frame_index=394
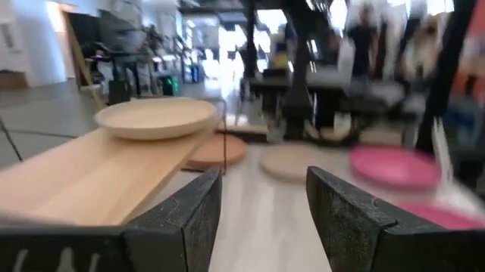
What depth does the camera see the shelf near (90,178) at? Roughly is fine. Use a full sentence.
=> The range from the camera to the shelf near (90,178) is 28 centimetres.
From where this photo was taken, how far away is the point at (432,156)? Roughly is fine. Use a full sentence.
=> The distance from the camera to the point at (432,156) is 66 centimetres.
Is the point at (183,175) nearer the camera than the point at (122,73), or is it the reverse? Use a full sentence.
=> Between the point at (183,175) and the point at (122,73), the lens is nearest to the point at (183,175).
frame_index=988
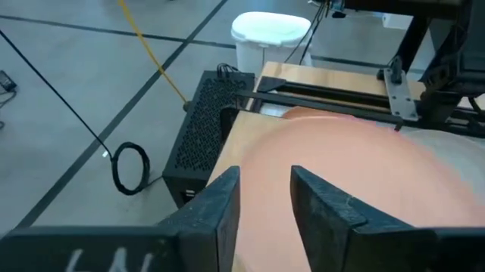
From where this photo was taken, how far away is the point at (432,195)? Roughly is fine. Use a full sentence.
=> Along the camera's viewing axis, the point at (432,195) is 18 centimetres out.
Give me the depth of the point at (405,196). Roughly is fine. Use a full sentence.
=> Judging by eye, the point at (405,196) is 19 centimetres from the camera.
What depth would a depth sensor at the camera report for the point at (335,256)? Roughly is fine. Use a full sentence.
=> The point at (335,256) sits 7 centimetres from the camera.
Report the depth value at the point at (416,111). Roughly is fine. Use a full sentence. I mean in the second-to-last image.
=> The point at (416,111) lies at roughly 91 centimetres from the camera.
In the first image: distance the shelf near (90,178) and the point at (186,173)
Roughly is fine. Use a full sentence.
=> The vector from the shelf near (90,178) to the point at (186,173) has a length of 31 centimetres.
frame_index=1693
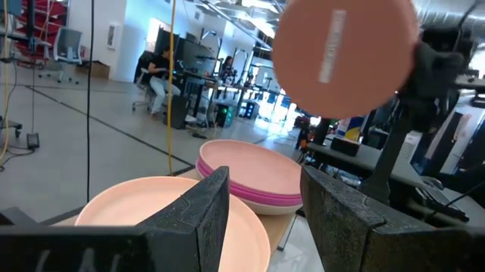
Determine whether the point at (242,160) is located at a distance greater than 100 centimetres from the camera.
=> No.
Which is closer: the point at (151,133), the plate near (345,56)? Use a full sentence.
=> Out of the point at (151,133) and the plate near (345,56), closest to the camera is the plate near (345,56).
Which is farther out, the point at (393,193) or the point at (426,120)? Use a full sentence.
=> Given the point at (393,193) and the point at (426,120), the farther one from the lens is the point at (393,193).
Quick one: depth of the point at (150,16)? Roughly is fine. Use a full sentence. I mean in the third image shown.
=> The point at (150,16) sits 542 centimetres from the camera.
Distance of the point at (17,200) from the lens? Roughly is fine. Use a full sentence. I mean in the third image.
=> Relative to the camera, the point at (17,200) sits at a depth of 156 centimetres.
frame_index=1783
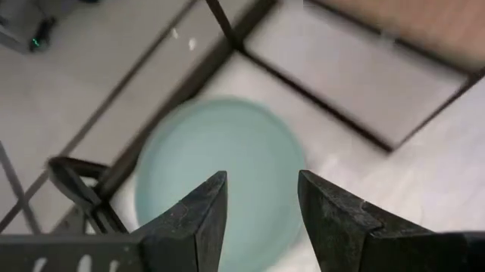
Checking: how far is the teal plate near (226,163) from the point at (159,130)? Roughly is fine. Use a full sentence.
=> Taking depth into account, the teal plate near (226,163) and the point at (159,130) are 11 centimetres apart.
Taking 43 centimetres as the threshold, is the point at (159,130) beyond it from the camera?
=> No.
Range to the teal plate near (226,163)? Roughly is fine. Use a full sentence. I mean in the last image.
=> The teal plate near (226,163) sits 30 centimetres from the camera.
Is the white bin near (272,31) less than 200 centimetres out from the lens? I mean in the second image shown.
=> Yes.
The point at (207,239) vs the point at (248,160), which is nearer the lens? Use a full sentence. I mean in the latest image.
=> In the depth comparison of the point at (207,239) and the point at (248,160), the closer one is the point at (207,239).
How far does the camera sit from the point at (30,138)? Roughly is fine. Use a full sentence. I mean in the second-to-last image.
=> The range from the camera to the point at (30,138) is 224 centimetres.
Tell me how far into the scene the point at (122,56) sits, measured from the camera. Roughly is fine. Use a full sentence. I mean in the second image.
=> From the lens, the point at (122,56) is about 218 centimetres away.
